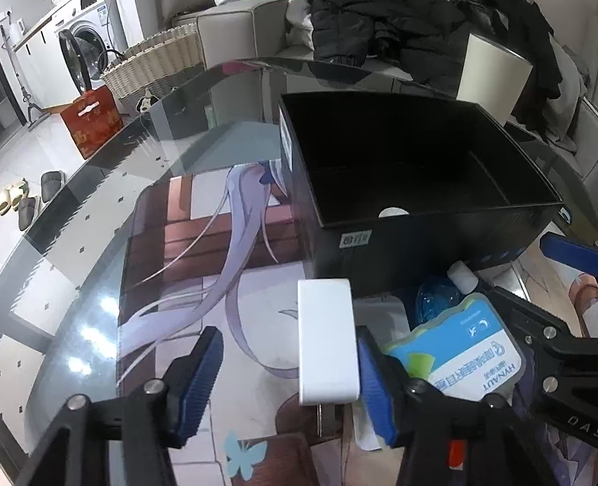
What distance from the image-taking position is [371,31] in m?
0.577

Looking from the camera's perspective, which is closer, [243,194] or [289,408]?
[289,408]

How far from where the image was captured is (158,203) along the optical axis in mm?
212

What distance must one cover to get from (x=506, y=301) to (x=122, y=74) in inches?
45.62

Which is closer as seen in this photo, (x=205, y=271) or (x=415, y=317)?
(x=415, y=317)

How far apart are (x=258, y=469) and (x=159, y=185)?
0.762ft

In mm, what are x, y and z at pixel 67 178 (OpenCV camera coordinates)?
(-1067, -327, 940)

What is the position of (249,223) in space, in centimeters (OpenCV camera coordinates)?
(-3.6, -1.5, 19.9)

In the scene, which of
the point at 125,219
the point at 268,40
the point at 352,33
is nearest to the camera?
the point at 125,219

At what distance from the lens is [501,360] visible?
0.095 meters

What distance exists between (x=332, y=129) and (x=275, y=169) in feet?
0.211

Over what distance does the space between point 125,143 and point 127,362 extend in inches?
11.13

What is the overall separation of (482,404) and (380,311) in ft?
0.311

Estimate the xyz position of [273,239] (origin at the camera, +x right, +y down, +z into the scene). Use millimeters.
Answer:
(-17, -2, 190)

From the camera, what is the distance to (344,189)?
0.213 metres

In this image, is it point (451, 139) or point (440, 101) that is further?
point (451, 139)

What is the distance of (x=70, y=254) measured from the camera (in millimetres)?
189

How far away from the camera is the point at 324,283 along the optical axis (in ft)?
0.407

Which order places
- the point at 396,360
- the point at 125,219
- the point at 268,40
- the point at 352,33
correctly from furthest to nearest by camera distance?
the point at 268,40
the point at 352,33
the point at 125,219
the point at 396,360

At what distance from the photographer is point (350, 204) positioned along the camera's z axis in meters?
0.204

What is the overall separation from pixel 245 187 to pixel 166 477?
206 millimetres

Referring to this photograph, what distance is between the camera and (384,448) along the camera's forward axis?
0.113 meters

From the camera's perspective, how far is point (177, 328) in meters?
0.152
